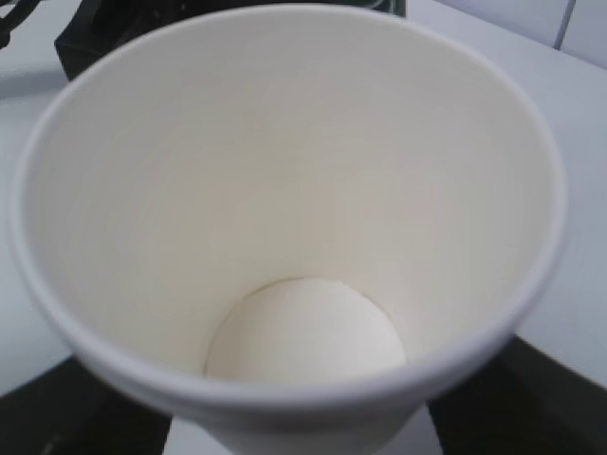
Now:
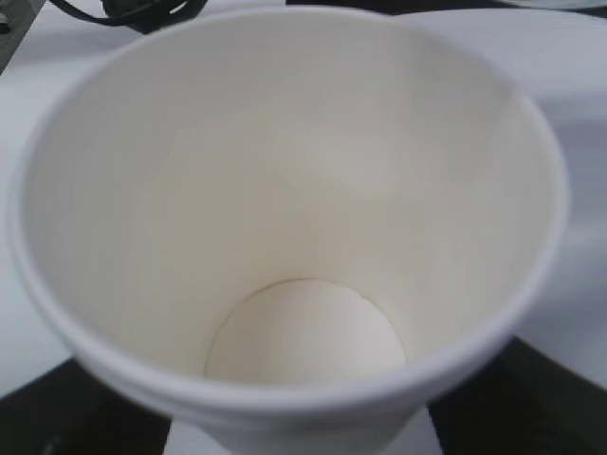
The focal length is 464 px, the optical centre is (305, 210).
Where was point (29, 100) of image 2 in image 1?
out of view
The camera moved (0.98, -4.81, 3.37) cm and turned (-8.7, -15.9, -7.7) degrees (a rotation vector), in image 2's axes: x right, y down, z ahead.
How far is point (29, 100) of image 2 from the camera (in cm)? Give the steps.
Same point in image 1: out of view, so can't triangulate
Depth ~ 35.0 cm
